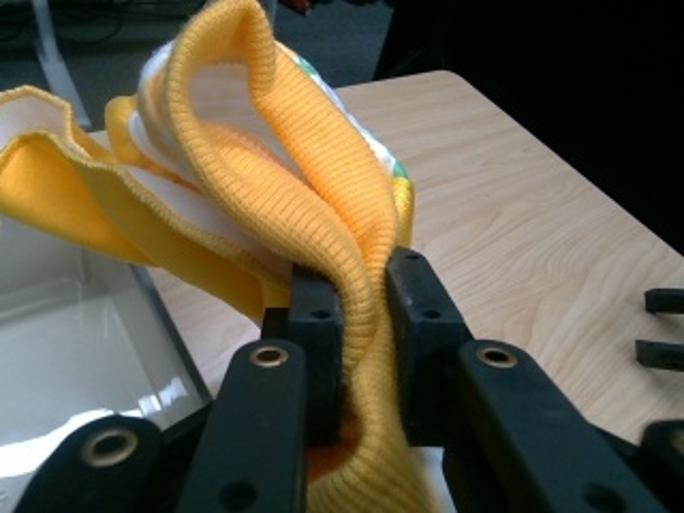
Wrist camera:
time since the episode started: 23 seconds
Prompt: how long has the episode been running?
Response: it's been running for 23 seconds.

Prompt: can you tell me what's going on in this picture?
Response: a black gripper is holding a bunched-up yellow-orange piece of fabric above a light wood-look tabletop, with a pale, shiny container off to the left.

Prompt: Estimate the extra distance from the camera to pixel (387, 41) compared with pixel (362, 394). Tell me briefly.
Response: About 1.348m.

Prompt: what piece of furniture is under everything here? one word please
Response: table

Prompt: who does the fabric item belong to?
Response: i can't tell from the photo who owns it.

